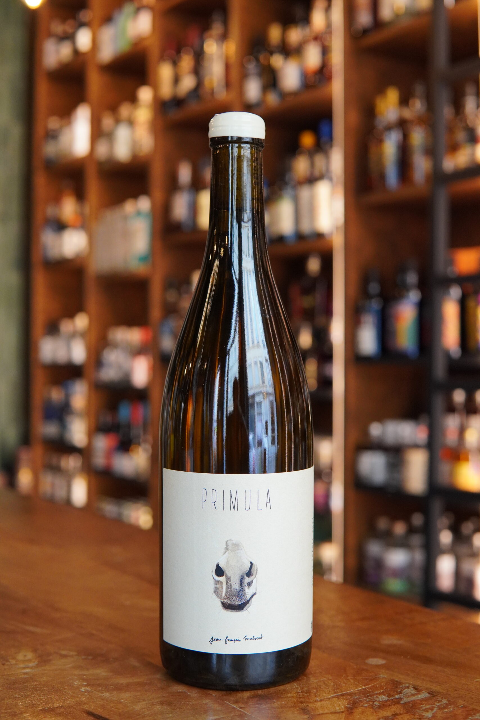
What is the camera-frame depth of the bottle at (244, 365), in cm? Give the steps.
Edge pixels: (237, 111), (233, 689)
Real span parallel to the image plane ≈ 31.3 cm
Apparent span = sqrt((237 - 233)^2 + (689 - 111)^2) = 578 px
Focal length ≈ 900 px
Depth = focal length * real span / apparent span = 900 * 31.3 / 578 = 48.7 cm
